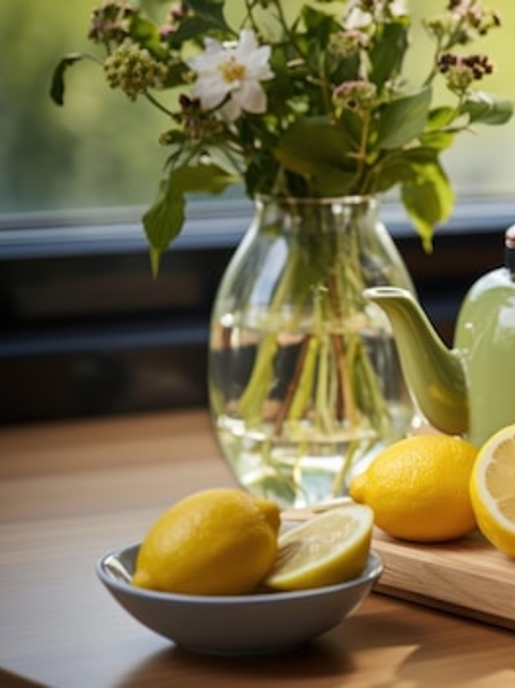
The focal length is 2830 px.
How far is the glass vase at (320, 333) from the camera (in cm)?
134.3
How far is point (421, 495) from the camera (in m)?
1.226
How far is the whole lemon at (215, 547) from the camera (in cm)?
112.2
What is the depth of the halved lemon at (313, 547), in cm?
113.9
